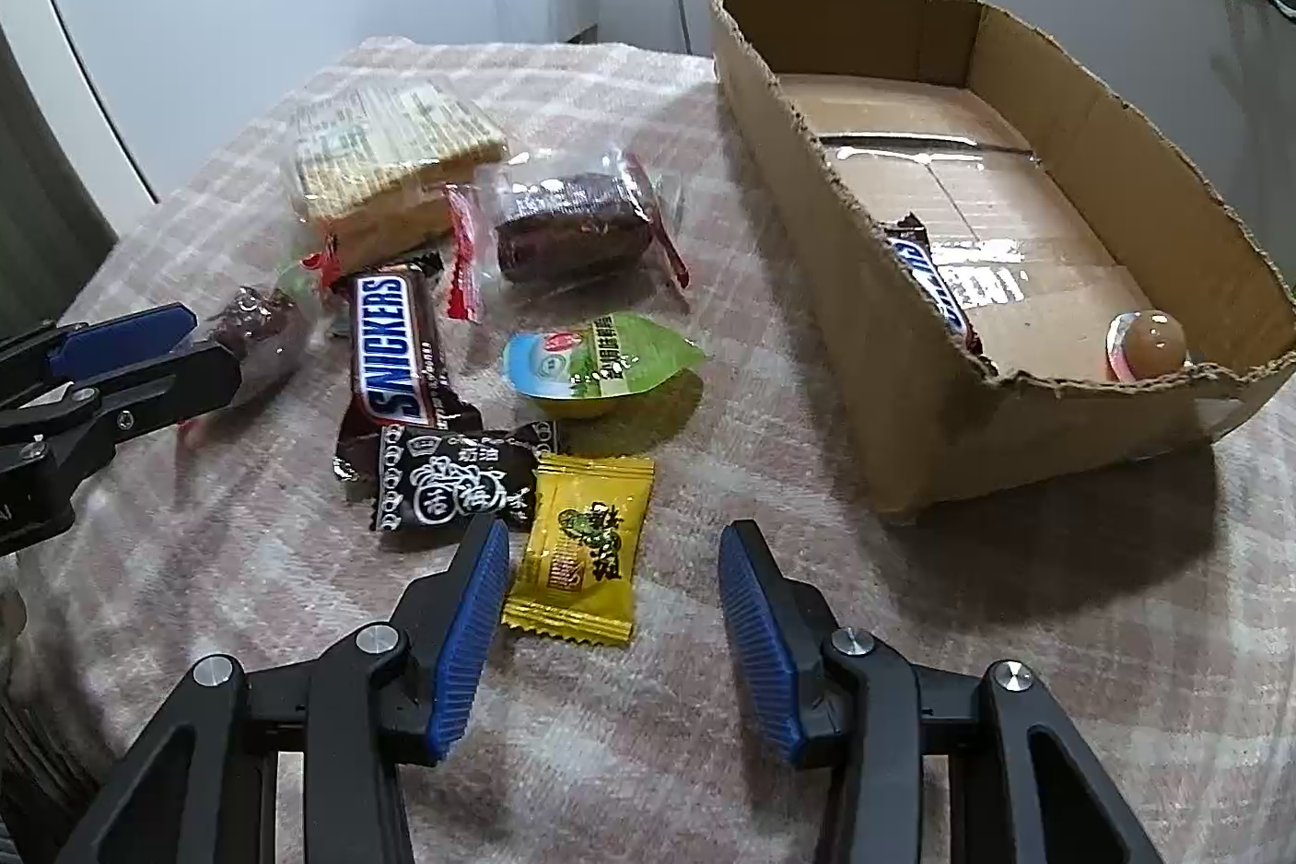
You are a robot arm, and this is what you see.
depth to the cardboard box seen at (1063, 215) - 18 centimetres
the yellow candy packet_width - 2 centimetres
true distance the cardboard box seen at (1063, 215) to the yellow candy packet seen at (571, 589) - 25 centimetres
